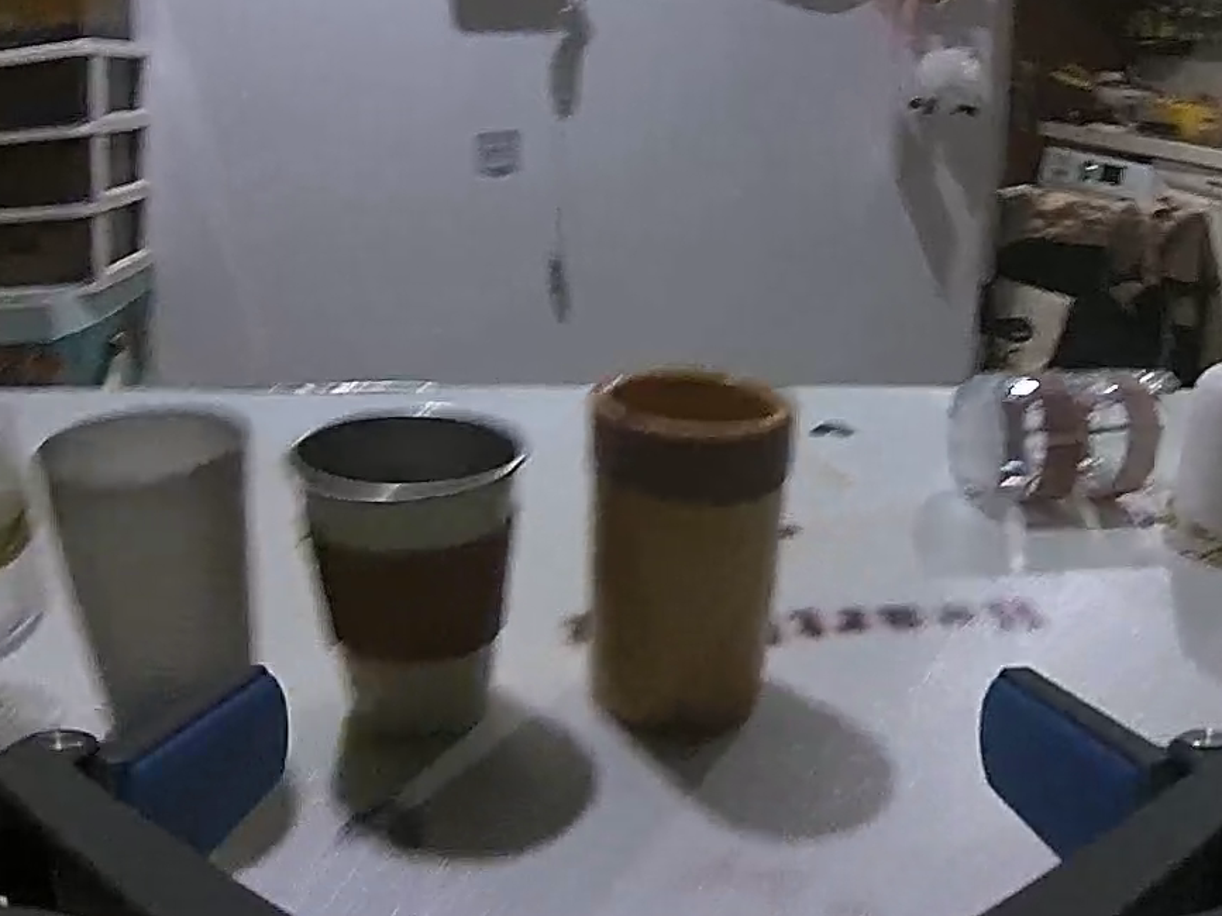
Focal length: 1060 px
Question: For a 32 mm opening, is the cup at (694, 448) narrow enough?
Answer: no

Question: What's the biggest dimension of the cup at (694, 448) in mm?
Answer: 130 mm

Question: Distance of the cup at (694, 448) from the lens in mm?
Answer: 326 mm

